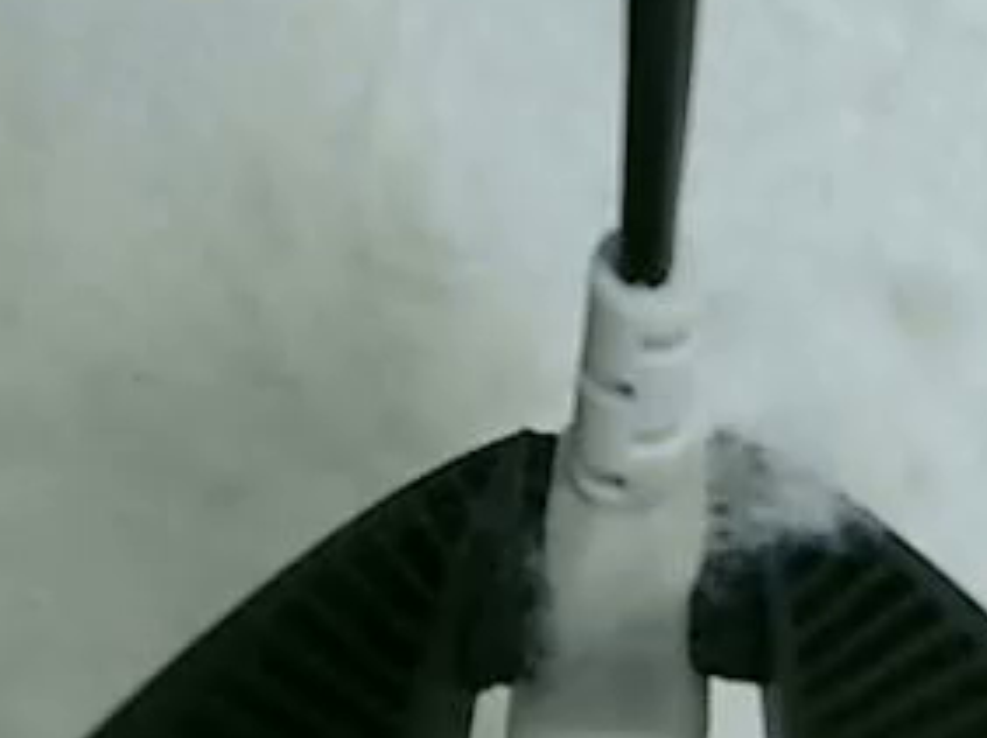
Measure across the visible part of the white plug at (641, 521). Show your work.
Real size ≈ 1.2 cm
Edges: (547, 521), (705, 521)
Apparent size = 705 − 547 = 158 px
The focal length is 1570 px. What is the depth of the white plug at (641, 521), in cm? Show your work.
Depth = focal length × real size / apparent size = 1570 × 1.2 / 158 = 11.9 cm
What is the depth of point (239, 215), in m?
0.177
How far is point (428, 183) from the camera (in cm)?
17.6
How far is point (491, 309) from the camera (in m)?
0.174
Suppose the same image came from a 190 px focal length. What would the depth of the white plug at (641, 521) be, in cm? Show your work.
Depth = focal length × real size / apparent size = 190 × 1.2 / 158 = 1.4 cm
